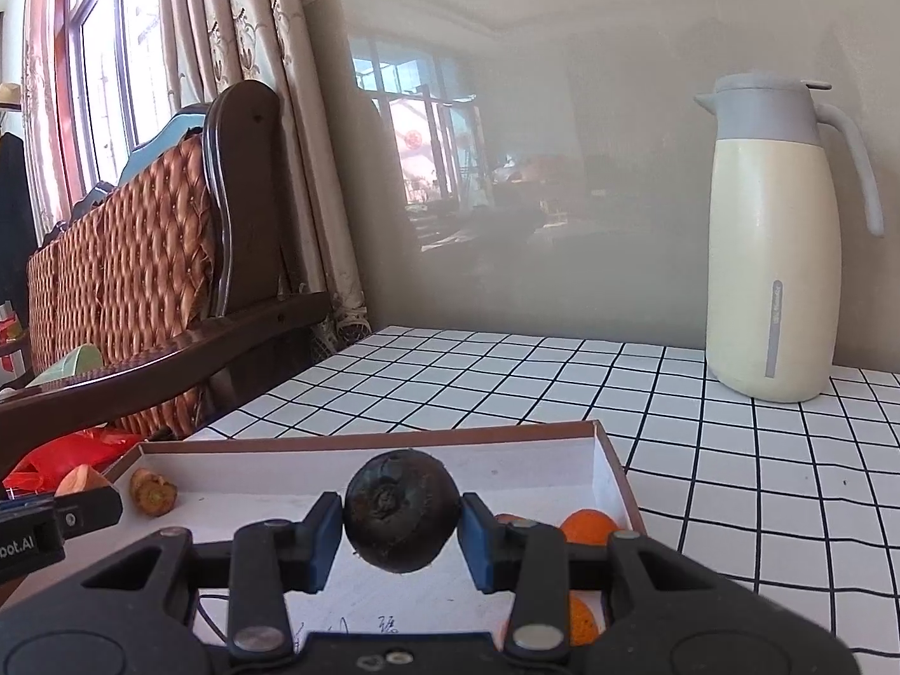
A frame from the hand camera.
The checked tablecloth at (730, 468) sits 0.25 meters from the camera.
The dark round fruit at (401, 510) is roughly 0.03 meters across.
The checked tablecloth at (730, 468) and the cream jug at (771, 246) sit about 0.17 meters from each other.
Looking at the cream jug at (771, 246) and the dark round fruit at (401, 510), the camera sits closer to the dark round fruit.
